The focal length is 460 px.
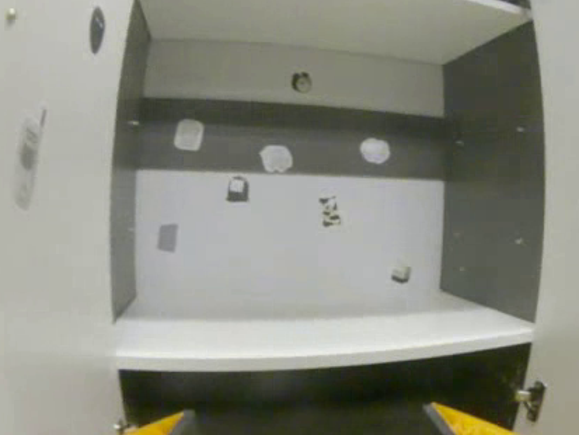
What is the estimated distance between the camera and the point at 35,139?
0.639 ft

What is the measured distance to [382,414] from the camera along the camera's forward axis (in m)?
0.589

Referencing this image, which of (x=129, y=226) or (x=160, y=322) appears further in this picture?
(x=129, y=226)

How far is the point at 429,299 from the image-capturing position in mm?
646

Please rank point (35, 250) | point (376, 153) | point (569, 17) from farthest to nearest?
point (376, 153), point (569, 17), point (35, 250)

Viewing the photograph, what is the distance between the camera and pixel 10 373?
0.159 m

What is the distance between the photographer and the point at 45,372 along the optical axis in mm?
201

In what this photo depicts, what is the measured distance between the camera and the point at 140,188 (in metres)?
0.613

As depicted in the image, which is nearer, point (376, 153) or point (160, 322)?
point (160, 322)

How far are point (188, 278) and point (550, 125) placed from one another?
20.86 inches

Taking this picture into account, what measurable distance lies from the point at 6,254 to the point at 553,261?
49.4 cm

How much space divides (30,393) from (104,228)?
0.190 metres

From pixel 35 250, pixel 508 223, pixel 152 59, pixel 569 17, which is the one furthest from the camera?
pixel 152 59

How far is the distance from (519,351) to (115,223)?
1.658 ft

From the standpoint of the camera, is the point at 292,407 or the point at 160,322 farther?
the point at 292,407

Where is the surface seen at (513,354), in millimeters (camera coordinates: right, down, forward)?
(277, 195, 484)

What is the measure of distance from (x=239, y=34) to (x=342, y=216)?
1.140 ft

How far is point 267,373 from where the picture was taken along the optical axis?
0.635 meters

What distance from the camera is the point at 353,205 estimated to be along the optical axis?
2.226 ft

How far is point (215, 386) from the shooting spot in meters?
0.618

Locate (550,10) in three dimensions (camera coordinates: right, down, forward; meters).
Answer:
(0.302, -0.278, 0.409)

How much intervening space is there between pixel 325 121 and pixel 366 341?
389mm

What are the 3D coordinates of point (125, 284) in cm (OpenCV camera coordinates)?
(-21.0, 9.6, 54.0)
